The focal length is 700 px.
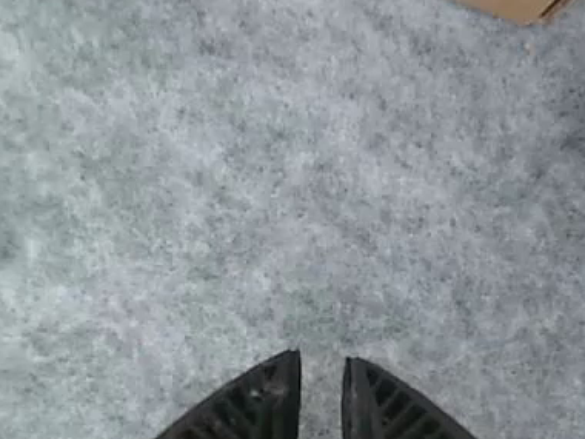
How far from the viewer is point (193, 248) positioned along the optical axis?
201mm

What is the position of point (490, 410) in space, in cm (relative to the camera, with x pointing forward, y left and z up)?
(20.4, -5.9, -5.7)

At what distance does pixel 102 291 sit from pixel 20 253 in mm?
23

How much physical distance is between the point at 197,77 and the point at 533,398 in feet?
0.454

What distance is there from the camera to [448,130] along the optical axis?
0.213 metres

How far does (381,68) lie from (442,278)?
0.217 ft

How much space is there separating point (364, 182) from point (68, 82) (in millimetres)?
87

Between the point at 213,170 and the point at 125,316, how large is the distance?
47 millimetres

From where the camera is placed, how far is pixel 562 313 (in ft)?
0.690

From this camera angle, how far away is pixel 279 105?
0.682ft

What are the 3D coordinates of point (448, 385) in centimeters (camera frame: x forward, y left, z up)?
(20.3, -4.6, -5.0)

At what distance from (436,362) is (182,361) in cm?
7.4

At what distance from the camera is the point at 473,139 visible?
214 millimetres

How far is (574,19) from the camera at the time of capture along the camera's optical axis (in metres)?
0.222

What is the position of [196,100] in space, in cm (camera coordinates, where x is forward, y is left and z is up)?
(20.7, 2.8, 3.4)

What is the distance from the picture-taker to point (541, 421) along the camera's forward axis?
0.205 meters

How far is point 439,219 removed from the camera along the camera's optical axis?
0.210m

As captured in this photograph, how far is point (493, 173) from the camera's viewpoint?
213mm
